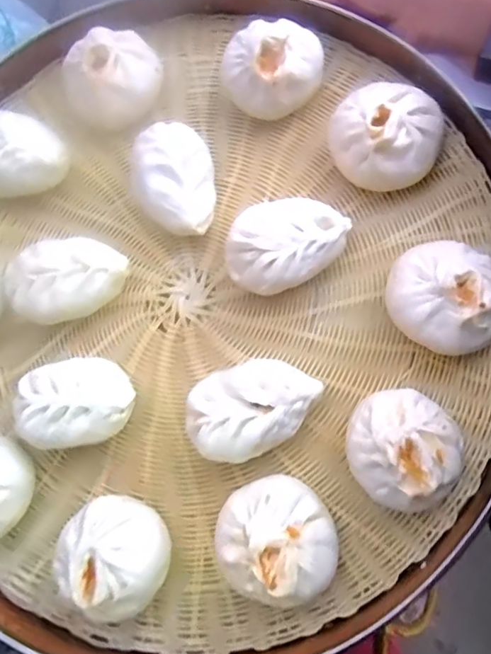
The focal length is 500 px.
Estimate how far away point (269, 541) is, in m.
0.30
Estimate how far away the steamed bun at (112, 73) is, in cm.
40.1
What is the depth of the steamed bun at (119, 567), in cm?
32.8
